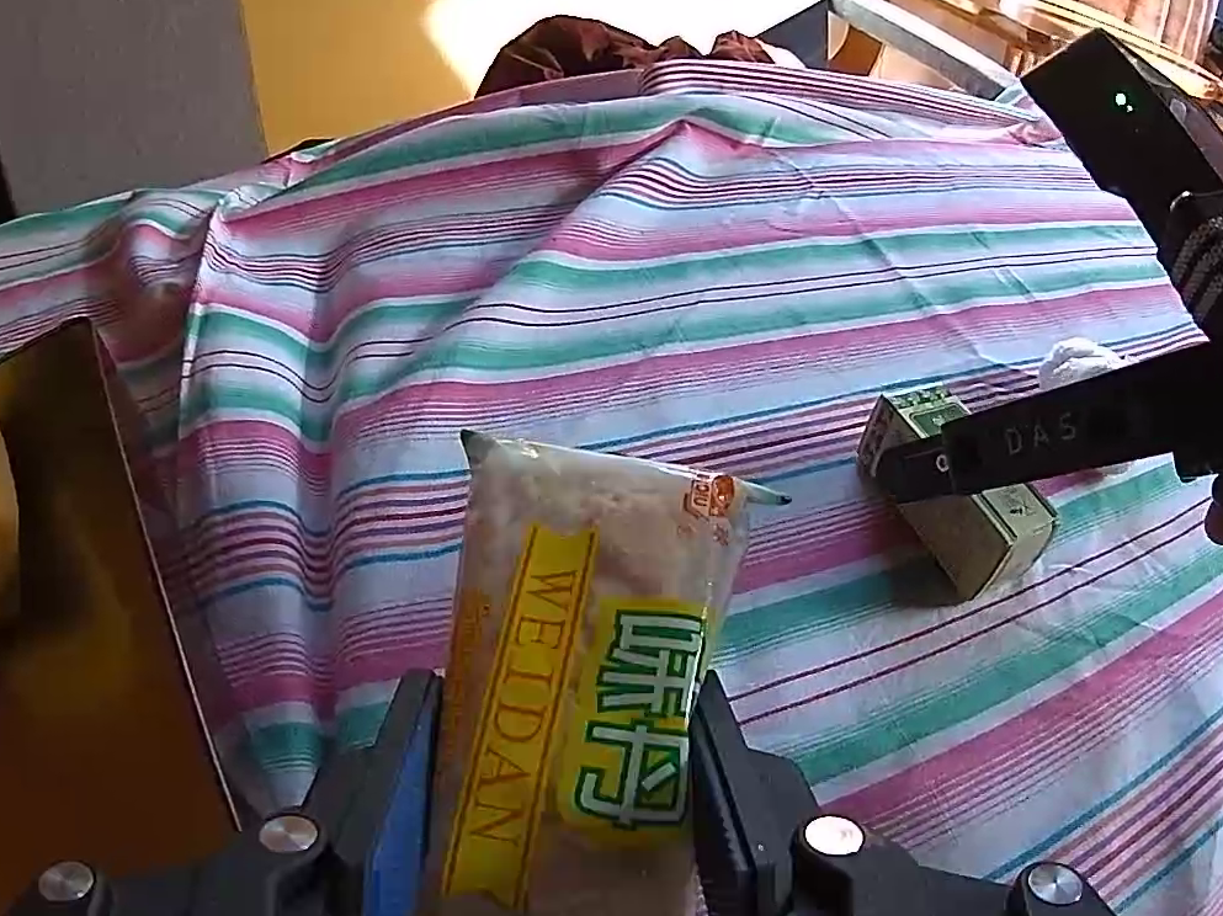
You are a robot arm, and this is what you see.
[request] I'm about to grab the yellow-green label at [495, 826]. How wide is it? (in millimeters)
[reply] 11 mm
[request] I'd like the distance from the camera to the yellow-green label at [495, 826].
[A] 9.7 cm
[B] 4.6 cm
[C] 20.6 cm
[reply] A
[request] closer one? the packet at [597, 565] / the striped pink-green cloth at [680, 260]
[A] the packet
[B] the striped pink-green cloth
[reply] A
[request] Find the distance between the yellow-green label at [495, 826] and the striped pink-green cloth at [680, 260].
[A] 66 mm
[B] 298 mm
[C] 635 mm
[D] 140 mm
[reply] B
